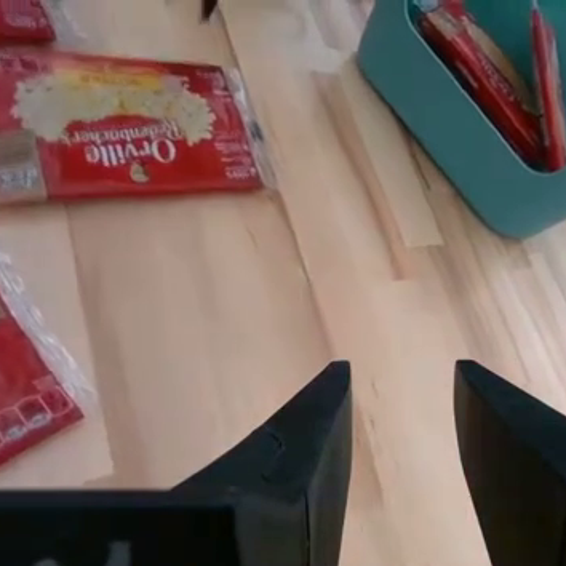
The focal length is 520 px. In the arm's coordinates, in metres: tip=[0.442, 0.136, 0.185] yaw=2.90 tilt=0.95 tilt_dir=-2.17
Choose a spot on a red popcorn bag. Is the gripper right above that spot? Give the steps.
Red popcorn bag: at (87, 127)
Where the gripper would land: (209, 495)
Offset right in the image ≈ -0.104 m
Offset up in the image ≈ 0.196 m
Image right, in the arm's axes = (cos(yaw), sin(yaw)) = (cos(2.90), sin(2.90)) = (-0.971, 0.239)
Image up, in the arm's axes = (-sin(yaw), cos(yaw)) = (-0.239, -0.971)
Move = offset right × image right + offset up × image up = -0.104 × (-0.971, 0.239) + 0.196 × (-0.239, -0.971) = (0.054, -0.215) m
Goal = tip + move = (0.442, 0.136) + (0.054, -0.215) = (0.496, -0.079) m
Length of the move = √(0.054² + (-0.215)²) = 0.222 m
Lined up (within 0.02 m)? 0.222 ≥ 0.02, so no
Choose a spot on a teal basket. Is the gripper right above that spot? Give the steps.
Teal basket: at (520, 199)
Where the gripper would land: (209, 495)
Offset right in the image ≈ 0.208 m
Offset up in the image ≈ 0.234 m
Image right, in the arm's axes = (cos(yaw), sin(yaw)) = (cos(2.90), sin(2.90)) = (-0.971, 0.239)
Image up, in the arm's axes = (-sin(yaw), cos(yaw)) = (-0.239, -0.971)
Move = offset right × image right + offset up × image up = 0.208 × (-0.971, 0.239) + 0.234 × (-0.239, -0.971) = (-0.258, -0.178) m
Goal = tip + move = (0.442, 0.136) + (-0.258, -0.178) = (0.184, -0.042) m
Length of the move = √((-0.258)² + (-0.178)²) = 0.313 m
Lined up (within 0.02 m)? 0.313 ≥ 0.02, so no
